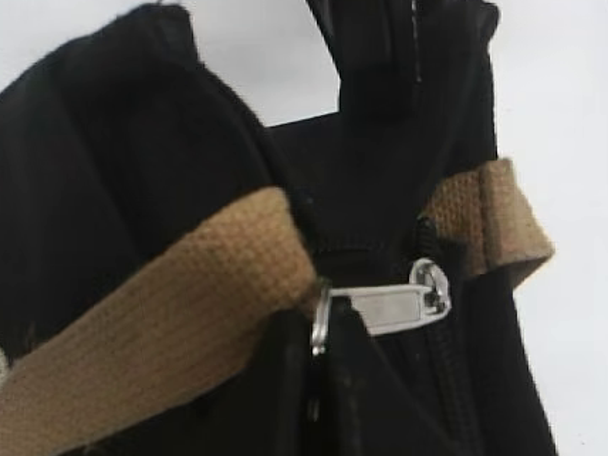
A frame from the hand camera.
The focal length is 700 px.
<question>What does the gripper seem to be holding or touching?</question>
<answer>It seems to be at the end of a silver metal zipper pull.</answer>
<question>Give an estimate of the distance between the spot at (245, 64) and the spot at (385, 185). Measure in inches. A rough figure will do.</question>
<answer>7 in</answer>
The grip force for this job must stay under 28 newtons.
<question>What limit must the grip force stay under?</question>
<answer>28 newtons</answer>
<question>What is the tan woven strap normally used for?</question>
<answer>Carrying or fastening something</answer>
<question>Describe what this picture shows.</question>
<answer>A close-up of a black fabric item with tan woven straps and a silver zipper pull, against a pale background.</answer>
